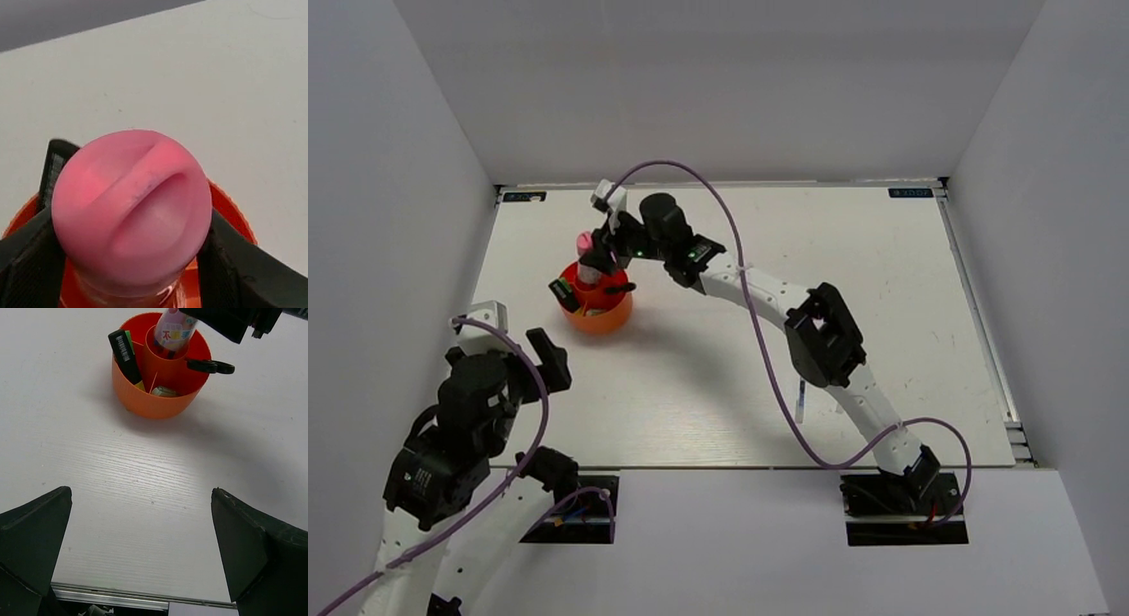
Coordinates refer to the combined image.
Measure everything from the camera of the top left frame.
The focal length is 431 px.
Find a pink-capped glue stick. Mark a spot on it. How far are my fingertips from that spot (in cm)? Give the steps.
Where the fingertips would meet: pixel (132, 211), depth: about 14.9 cm
Pink-capped glue stick: pixel (133, 206), depth: about 10.6 cm
Forward = object depth - fingertip depth = 10.6 - 14.9 = -4.3 cm
Right of the fingertips: about 0.2 cm
Down from the fingertips: about -0.6 cm
Total distance = sqrt(forward^2 + right^2 + down^2) = sqrt((-4.3)^2 + 0.2^2 + (-0.6)^2) = 4.3 cm
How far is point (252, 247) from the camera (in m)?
0.104
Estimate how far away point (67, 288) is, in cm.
19.5
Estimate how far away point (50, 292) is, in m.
0.120
